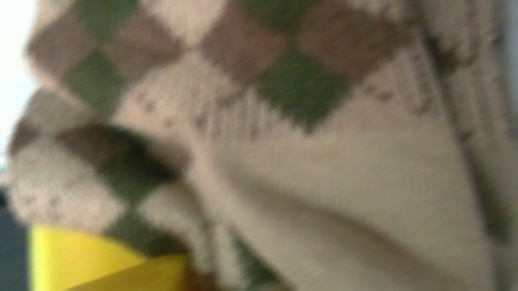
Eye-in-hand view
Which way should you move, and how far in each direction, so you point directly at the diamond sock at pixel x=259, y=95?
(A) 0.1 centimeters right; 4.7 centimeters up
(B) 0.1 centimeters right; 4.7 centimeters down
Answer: A
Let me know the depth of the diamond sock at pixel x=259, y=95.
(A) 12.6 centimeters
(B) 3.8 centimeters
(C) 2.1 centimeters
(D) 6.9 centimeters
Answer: D
